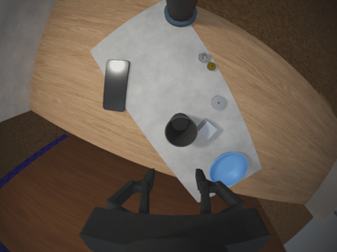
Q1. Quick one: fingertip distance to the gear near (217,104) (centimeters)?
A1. 28.0 centimeters

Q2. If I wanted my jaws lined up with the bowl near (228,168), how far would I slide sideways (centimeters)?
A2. Right 18.6 centimeters

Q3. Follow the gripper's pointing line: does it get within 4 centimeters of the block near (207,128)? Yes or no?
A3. No

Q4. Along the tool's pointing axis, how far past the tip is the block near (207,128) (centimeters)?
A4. 22.7 centimeters

